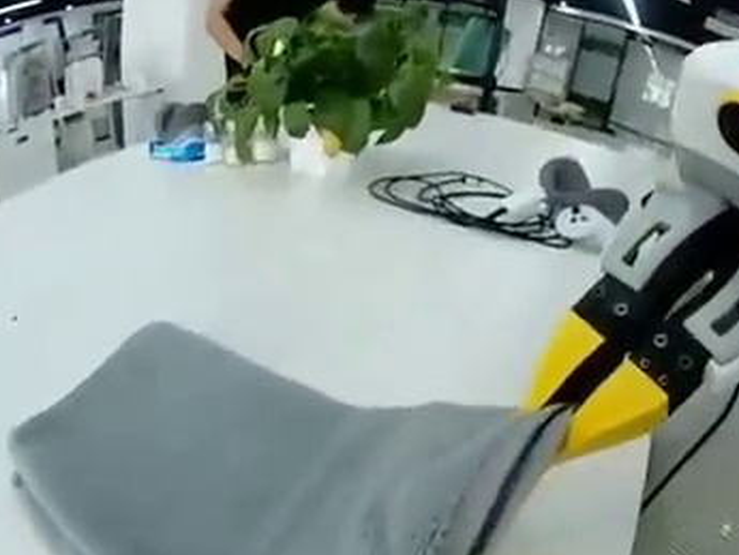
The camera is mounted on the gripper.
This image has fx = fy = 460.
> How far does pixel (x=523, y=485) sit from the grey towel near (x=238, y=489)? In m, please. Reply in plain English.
About 0.172 m, straight-line.
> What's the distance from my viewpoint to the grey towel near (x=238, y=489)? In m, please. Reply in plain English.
Approximately 0.231 m.
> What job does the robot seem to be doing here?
Folding or moving a grey cloth
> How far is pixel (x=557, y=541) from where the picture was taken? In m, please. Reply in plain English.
Roughly 0.219 m from the viewpoint.
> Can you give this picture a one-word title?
Laundry
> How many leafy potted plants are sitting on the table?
Just one
